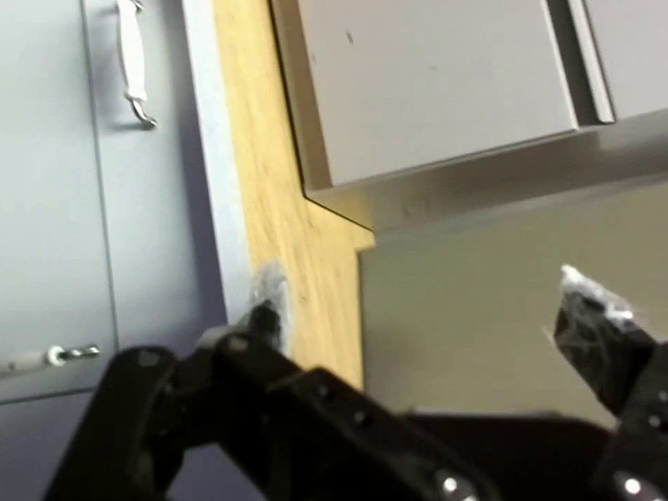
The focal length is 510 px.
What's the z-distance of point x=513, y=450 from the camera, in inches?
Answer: 3.5
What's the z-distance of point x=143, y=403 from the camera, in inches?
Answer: 3.6
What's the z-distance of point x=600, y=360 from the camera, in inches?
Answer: 5.6
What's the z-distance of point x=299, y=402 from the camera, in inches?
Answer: 3.5
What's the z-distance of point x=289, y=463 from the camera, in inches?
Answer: 3.9
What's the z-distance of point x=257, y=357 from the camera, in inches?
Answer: 4.3
